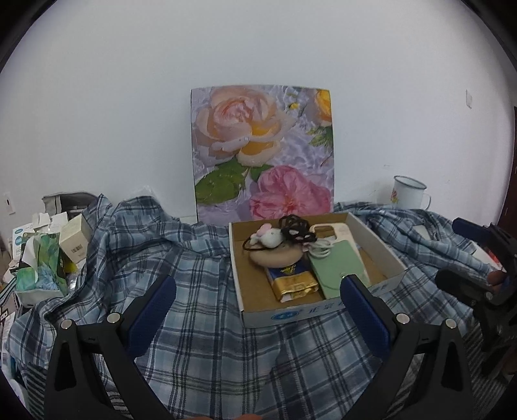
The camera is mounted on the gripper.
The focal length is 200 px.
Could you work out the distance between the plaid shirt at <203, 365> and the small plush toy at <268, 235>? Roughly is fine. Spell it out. nineteen centimetres
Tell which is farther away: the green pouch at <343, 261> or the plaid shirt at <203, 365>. the green pouch
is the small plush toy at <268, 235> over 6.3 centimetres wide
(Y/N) N
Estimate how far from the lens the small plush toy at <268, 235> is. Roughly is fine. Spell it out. twenty-seven centimetres
